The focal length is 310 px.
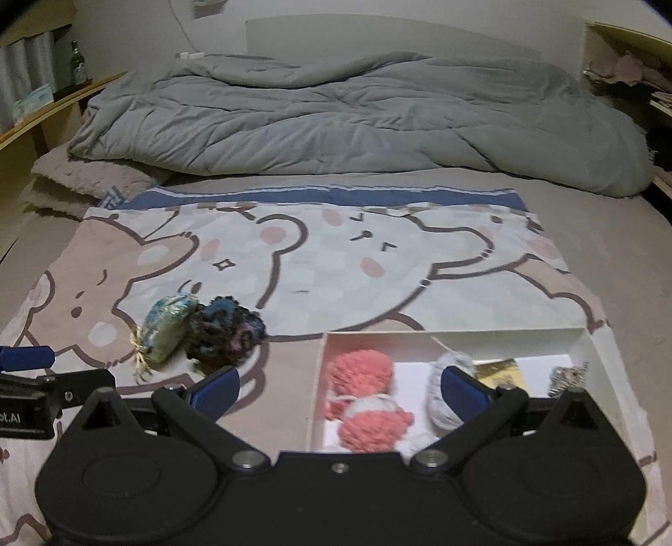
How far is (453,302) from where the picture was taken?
395mm

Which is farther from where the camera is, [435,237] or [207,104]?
[207,104]

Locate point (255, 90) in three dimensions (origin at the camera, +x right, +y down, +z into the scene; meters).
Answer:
(-0.258, -0.594, 0.759)

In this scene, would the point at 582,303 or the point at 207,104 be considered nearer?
the point at 582,303

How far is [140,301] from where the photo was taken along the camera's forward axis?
40.3 cm

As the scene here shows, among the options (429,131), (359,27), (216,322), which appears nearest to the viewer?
(216,322)

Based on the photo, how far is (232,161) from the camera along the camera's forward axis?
25.97 inches

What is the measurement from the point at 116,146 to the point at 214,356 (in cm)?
65.1

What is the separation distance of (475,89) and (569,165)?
37.3 centimetres

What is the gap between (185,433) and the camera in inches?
2.47

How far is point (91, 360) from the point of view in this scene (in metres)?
0.33

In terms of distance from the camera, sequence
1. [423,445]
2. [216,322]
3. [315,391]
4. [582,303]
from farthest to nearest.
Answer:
1. [582,303]
2. [216,322]
3. [315,391]
4. [423,445]

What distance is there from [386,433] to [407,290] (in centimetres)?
22.2

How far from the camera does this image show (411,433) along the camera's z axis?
10.86 inches

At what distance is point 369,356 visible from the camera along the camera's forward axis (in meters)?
0.29

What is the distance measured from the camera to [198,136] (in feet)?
2.04

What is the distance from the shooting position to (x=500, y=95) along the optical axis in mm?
759

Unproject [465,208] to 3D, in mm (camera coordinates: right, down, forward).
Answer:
(227, -154, 532)

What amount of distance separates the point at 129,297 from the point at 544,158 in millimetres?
977

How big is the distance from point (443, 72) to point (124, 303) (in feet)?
3.41

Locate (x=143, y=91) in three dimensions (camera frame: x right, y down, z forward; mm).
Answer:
(-606, -611, 661)

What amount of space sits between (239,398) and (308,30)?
46.61 inches

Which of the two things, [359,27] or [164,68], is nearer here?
[164,68]
